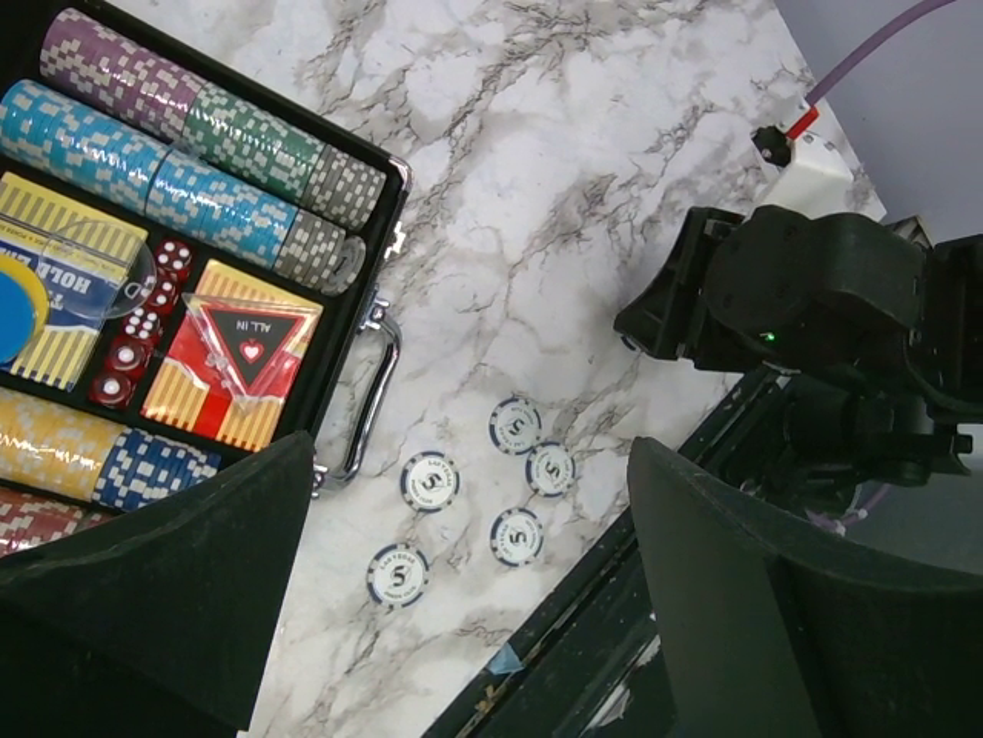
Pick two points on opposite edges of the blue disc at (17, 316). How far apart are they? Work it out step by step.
Actual size ~ 3.4 cm
Endpoints: (17, 283), (17, 354)
Apparent size = 354 - 283 = 71 px
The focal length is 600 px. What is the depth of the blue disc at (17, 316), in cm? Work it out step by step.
Distance from the camera = focal length * actual size / apparent size = 600 * 3.4 / 71 = 28.7 cm
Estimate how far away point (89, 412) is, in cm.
29.8
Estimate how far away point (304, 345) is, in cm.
34.3
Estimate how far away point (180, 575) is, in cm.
8.7
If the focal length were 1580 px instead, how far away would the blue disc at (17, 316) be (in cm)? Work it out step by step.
Distance from the camera = focal length * actual size / apparent size = 1580 * 3.4 / 71 = 75.7 cm
